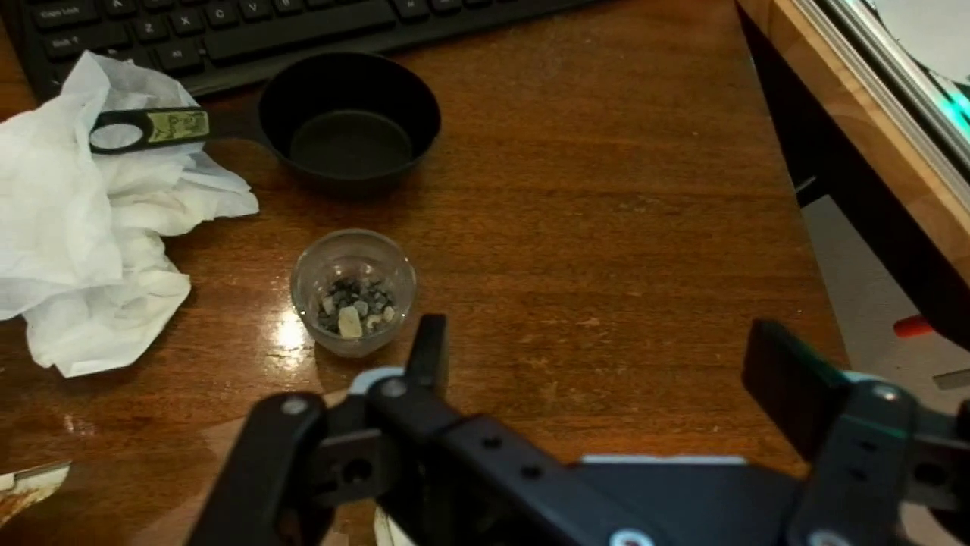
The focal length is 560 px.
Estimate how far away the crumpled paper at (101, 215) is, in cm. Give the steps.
Physical span ≈ 11.0 cm
Edge pixels: (16, 115), (179, 306)
Apparent span = sqrt((179 - 16)^2 + (306 - 115)^2) = 251 px
Depth = focal length * physical span / apparent span = 560 * 11.0 / 251 = 24.5 cm
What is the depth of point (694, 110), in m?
0.40
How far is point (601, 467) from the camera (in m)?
0.10
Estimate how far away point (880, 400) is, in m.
0.11
